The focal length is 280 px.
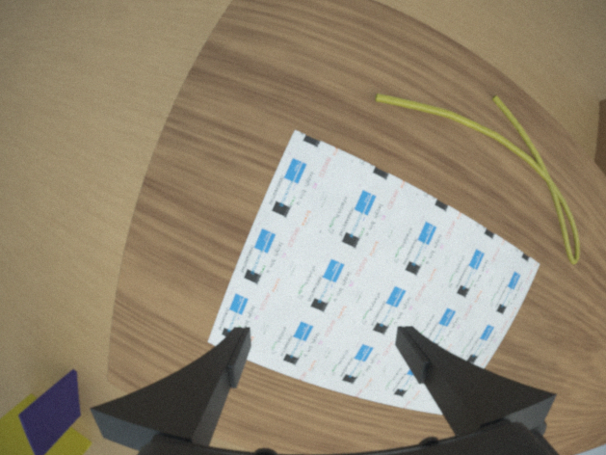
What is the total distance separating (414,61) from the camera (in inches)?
8.24

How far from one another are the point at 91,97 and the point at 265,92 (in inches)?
59.73

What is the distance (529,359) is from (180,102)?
0.491 meters

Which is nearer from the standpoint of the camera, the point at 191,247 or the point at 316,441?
the point at 191,247

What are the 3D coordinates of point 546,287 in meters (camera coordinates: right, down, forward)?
(0.288, 0.070, 0.234)

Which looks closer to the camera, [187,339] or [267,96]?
[267,96]

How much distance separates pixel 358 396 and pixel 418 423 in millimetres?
100

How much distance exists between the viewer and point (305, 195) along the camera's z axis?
8.87 inches

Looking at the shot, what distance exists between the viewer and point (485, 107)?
0.213 m

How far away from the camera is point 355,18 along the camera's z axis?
0.205 metres

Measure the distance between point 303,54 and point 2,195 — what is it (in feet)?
7.716

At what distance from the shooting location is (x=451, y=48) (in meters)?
0.206

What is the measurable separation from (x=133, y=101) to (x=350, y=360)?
4.641 ft

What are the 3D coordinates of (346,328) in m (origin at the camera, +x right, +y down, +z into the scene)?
(0.039, 0.091, 0.239)

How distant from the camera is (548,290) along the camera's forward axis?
0.769 ft

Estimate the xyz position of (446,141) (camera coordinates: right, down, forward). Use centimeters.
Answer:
(12.8, -7.7, 21.8)

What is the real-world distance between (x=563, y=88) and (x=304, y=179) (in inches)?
77.85

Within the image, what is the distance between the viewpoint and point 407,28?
0.205 meters

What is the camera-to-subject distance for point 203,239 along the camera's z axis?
231mm

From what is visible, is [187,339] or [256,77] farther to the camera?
[187,339]

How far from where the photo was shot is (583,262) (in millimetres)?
230
